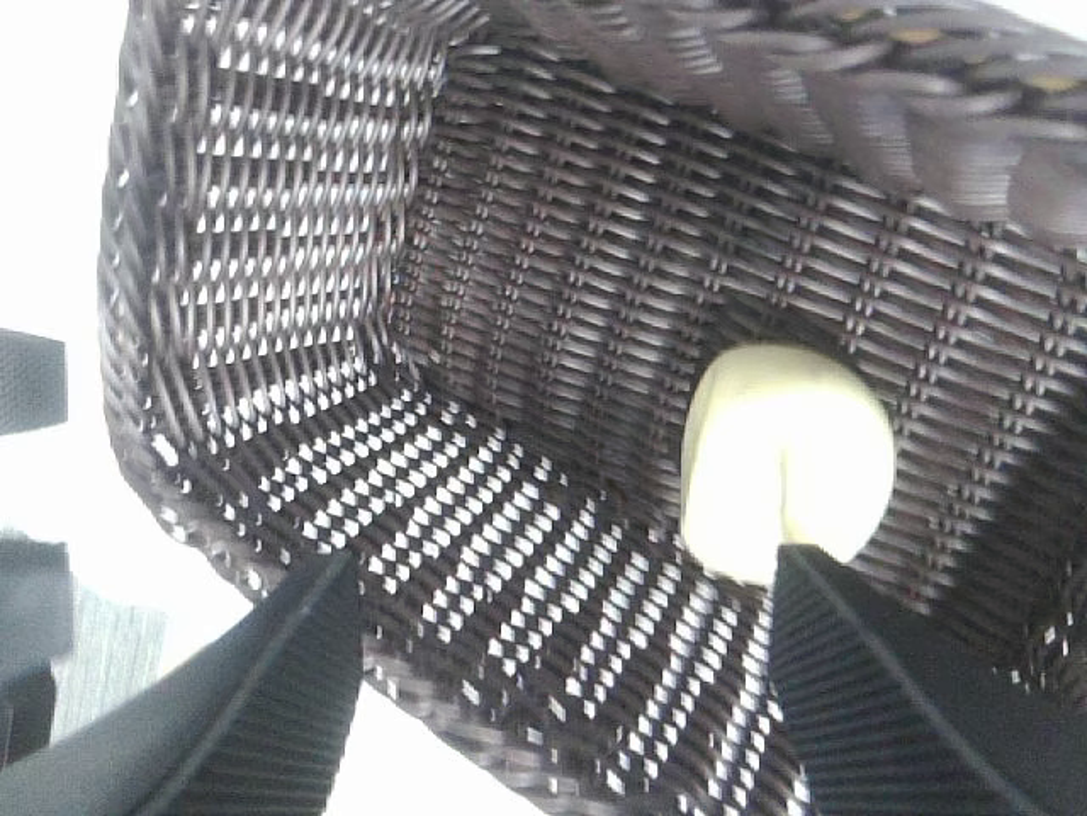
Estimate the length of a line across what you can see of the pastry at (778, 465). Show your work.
Actual size: about 5.5 cm
Opposite edges: (681, 463), (893, 468)
Size in pixels = sqrt((893 - 681)^2 + (468 - 463)^2) = 212 px
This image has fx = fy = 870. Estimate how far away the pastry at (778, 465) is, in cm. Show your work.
Distance = focal length * actual size / size in pixels = 870 * 5.5 / 212 = 22.6 cm
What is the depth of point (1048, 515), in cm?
21.2
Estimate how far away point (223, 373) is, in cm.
26.1
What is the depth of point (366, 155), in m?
0.259
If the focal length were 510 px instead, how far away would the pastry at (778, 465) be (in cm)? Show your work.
Distance = focal length * actual size / size in pixels = 510 * 5.5 / 212 = 13.2 cm
